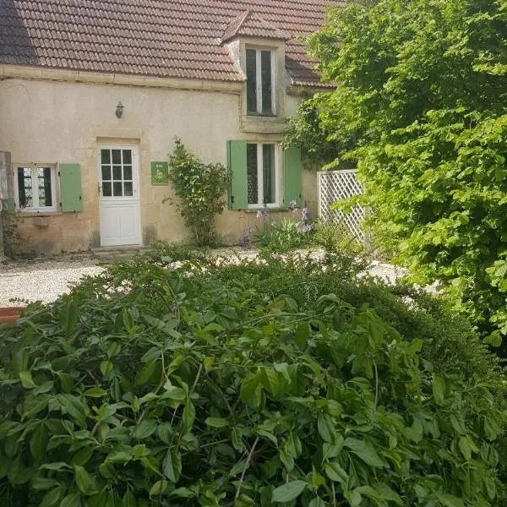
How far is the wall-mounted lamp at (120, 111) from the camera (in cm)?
1323.4
